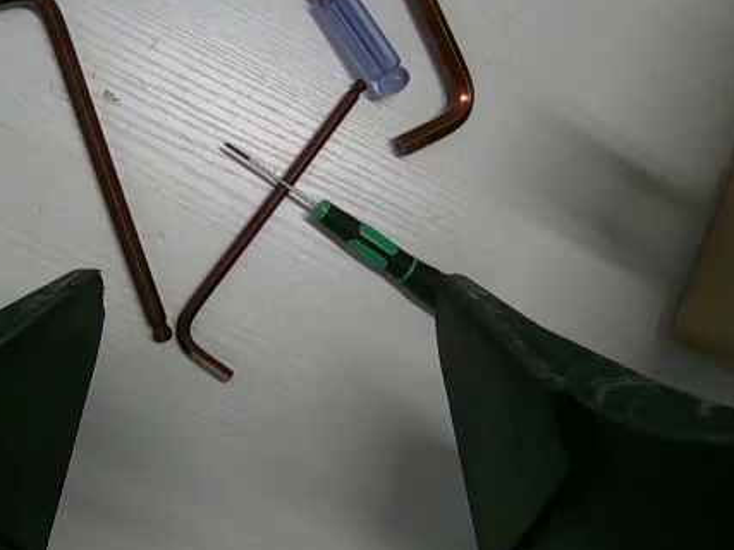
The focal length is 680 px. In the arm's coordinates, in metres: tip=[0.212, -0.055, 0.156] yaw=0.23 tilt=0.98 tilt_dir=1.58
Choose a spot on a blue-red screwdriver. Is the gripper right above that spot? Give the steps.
Blue-red screwdriver: pixel (346, 23)
Going straight down, the gripper lands at: (177, 267)
Error right in the picture ≈ 0.072 m
Error up in the picture ≈ 0.109 m
Picture right, in the arm's axes = (cos(yaw), sin(yaw)) = (cos(0.23), sin(0.23)) = (0.974, 0.228)
Picture up, in the arm's axes = (-sin(yaw), cos(yaw)) = (-0.228, 0.974)
Move = error right * picture right + error up * picture up = 0.072 * (0.974, 0.228) + 0.109 * (-0.228, 0.974) = (0.045, 0.123) m
Goal = tip + move = (0.212, -0.055) + (0.045, 0.123) = (0.257, 0.068) m
Distance to move = sqrt(0.045^2 + 0.123^2) = 0.131 m
Lined up (within 0.02 m)? 0.131 >= 0.02, so no
